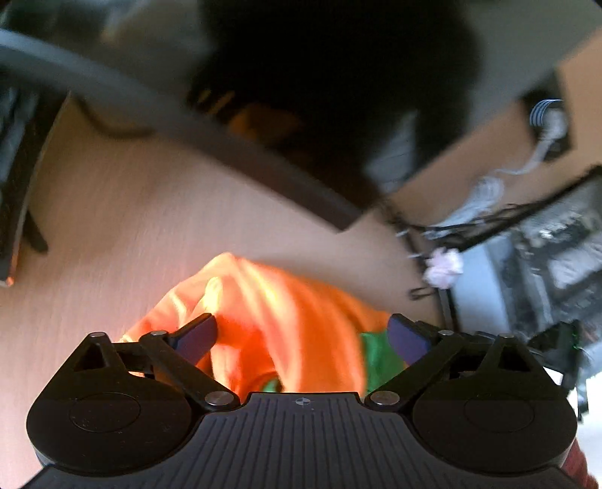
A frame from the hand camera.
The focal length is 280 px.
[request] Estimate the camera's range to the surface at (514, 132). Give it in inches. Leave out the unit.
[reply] 12.4
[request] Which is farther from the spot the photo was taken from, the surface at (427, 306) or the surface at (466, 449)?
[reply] surface at (427, 306)
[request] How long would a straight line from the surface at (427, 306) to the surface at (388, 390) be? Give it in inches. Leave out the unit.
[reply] 15.1
